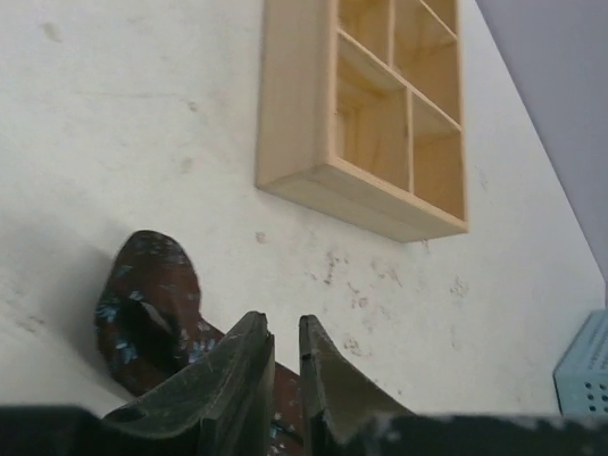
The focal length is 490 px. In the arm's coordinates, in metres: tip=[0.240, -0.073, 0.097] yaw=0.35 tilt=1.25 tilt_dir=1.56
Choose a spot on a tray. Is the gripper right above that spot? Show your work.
Tray: at (355, 205)
Spot straight below the gripper: (191, 329)
Offset right in the picture: about 0.127 m
Offset up in the picture: about 0.085 m
Picture right, in the arm's axes = (cos(yaw), sin(yaw)) = (cos(0.35), sin(0.35)) = (0.939, 0.343)
Picture up, in the arm's axes = (-sin(yaw), cos(yaw)) = (-0.343, 0.939)
Move = offset right * picture right + offset up * picture up = 0.127 * (0.939, 0.343) + 0.085 * (-0.343, 0.939) = (0.090, 0.123) m
New position = tip + move = (0.240, -0.073) + (0.090, 0.123) = (0.330, 0.050) m
Length of the move = sqrt(0.090^2 + 0.123^2) = 0.152 m
Lined up (within 0.02 m)? 0.152 >= 0.02, so no
